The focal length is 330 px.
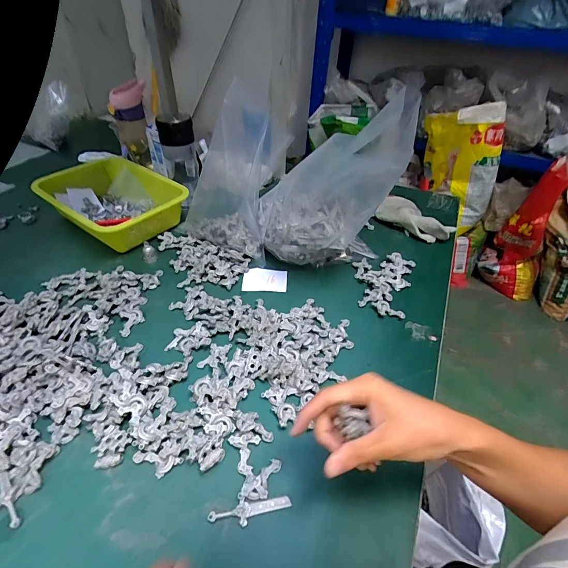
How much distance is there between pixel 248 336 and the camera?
0.476 metres

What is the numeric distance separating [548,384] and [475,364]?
283 millimetres

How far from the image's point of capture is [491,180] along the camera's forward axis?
1.461 metres

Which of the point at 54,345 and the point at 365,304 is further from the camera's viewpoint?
the point at 365,304

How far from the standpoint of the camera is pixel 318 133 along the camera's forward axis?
1885mm

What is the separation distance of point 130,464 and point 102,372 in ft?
0.390

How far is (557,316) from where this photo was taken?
1.586 meters

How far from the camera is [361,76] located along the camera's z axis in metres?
2.135

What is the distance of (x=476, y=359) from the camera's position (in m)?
1.295

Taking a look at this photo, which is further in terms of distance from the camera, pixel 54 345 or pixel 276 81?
pixel 276 81

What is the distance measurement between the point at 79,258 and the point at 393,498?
0.617 m

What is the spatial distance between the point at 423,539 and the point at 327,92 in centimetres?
212.7

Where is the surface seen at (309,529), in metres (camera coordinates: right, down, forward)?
(0.024, 0.232, 0.316)

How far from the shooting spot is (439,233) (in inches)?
25.80

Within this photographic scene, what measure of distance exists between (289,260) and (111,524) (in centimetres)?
42.3

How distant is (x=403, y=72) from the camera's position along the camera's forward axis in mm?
1840

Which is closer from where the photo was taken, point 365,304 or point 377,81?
point 365,304

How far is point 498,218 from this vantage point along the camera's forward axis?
165.9cm

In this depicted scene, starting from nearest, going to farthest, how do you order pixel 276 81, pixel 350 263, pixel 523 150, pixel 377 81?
pixel 350 263, pixel 276 81, pixel 523 150, pixel 377 81

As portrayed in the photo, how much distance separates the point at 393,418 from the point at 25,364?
427 mm

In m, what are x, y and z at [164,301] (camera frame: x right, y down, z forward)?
(-0.191, 0.028, 0.533)

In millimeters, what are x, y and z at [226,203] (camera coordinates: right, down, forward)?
(-140, -198, 819)

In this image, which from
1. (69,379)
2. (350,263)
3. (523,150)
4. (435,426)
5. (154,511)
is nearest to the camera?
(435,426)
